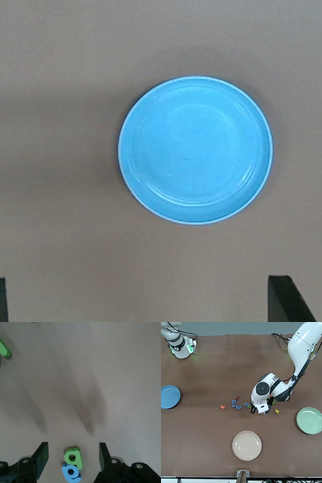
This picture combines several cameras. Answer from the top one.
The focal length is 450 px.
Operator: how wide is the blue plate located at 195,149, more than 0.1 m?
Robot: yes
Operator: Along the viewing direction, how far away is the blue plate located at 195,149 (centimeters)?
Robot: about 58.5 cm
